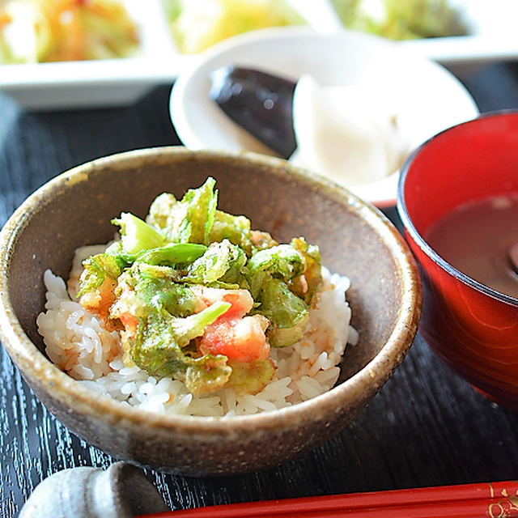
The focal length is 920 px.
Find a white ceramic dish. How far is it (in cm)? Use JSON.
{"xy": [330, 69], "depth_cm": 42.4}
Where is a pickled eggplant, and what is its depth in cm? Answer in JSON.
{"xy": [257, 105], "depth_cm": 37.6}
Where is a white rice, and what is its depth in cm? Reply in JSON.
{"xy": [172, 396], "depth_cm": 24.0}
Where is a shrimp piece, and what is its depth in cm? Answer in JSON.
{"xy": [233, 326], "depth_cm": 23.8}
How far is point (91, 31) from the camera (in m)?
0.449
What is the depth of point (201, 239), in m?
0.265
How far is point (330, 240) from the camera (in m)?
0.295
